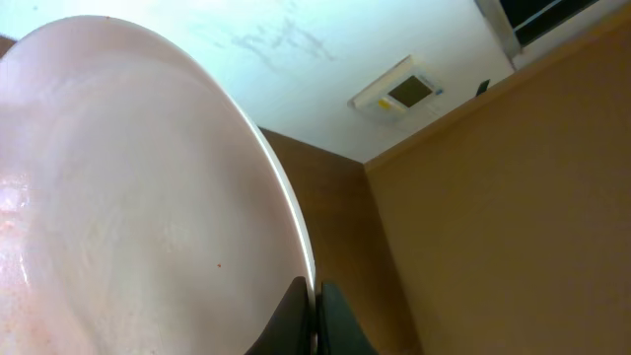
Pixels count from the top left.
Along the camera's viewing axis, the surface at (89, 315) is 6 inches out.
In this image, the depth of the surface at (359, 50) is roughly 19 inches.
From where the picture was taken, the surface at (456, 69) is about 22 inches away.
The surface at (597, 235) is at a depth of 21 inches.
The additional distance from the camera to the surface at (441, 196), beyond the surface at (110, 285), is 21 inches.
The image puts the surface at (91, 200) at a depth of 6 inches.
